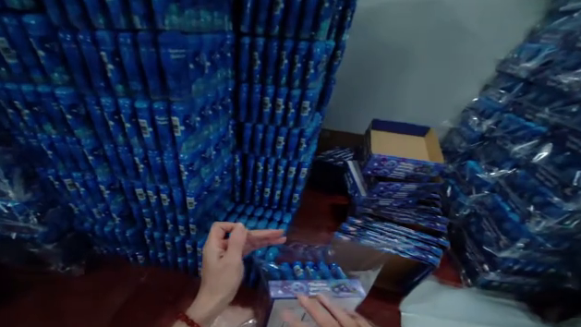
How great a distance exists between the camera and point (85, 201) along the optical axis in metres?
0.40

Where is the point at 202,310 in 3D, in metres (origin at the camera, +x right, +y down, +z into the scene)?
(-0.090, 0.199, 0.260)

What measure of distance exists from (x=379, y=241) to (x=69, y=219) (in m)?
0.55

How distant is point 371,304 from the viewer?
518mm

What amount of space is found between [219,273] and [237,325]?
26.8 cm

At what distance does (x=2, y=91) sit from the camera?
0.978 ft

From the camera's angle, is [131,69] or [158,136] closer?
[131,69]

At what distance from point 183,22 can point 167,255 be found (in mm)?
445

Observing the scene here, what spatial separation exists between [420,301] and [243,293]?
1.087 feet

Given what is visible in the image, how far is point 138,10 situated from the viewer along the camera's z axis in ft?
0.84

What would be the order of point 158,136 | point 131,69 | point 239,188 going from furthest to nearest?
point 239,188 > point 158,136 > point 131,69

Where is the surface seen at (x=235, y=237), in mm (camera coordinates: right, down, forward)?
(-62, 111, 312)

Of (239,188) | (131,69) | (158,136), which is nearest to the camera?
(131,69)

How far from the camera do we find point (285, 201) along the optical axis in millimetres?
574

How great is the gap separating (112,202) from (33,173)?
4.36 inches

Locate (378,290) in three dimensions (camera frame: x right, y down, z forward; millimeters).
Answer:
(183, 343, 564)

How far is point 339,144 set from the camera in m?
1.00

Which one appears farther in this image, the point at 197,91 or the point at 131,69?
the point at 197,91

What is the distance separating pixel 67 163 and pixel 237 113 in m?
0.26

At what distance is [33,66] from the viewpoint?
11.03 inches

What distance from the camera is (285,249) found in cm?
44.2

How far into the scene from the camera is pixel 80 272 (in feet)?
1.49
